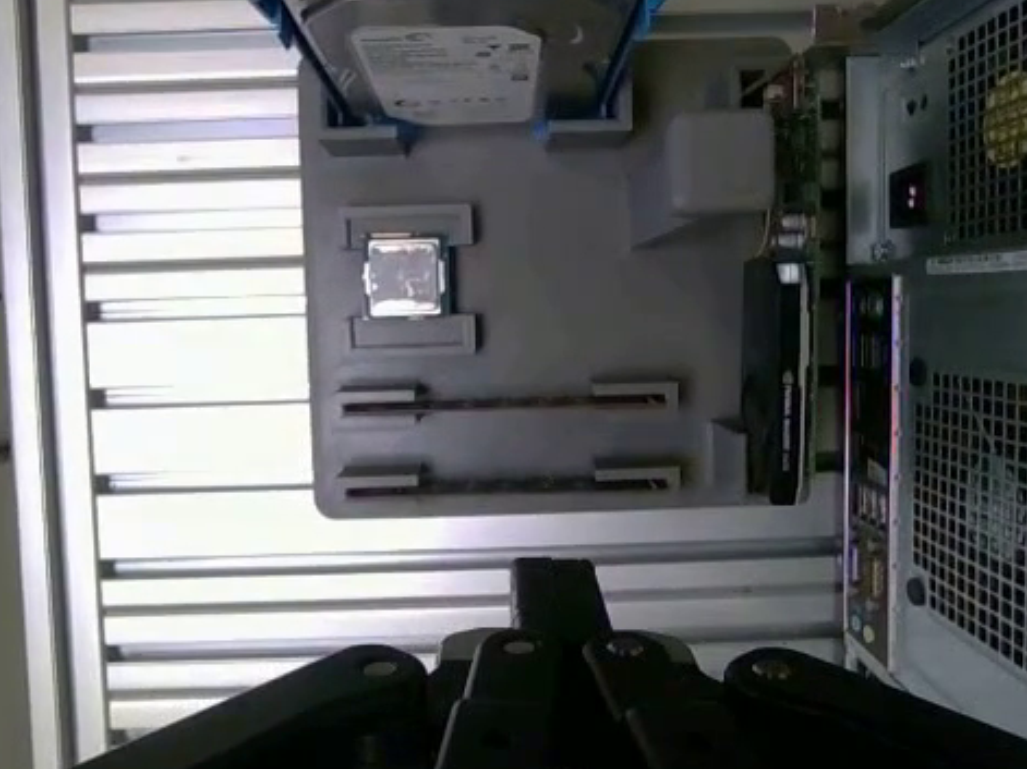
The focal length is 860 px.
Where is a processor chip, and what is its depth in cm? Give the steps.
Position in the image: (406, 266)
Edges: (365, 276), (445, 276)
Span in the image = 445 - 365 = 80 px
Real span ≈ 3.4 cm
Distance from the camera = focal length * real span / span in the image = 860 * 3.4 / 80 = 36.5 cm
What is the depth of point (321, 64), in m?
0.284
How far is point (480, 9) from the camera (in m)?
0.240
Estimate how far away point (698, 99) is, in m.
0.372
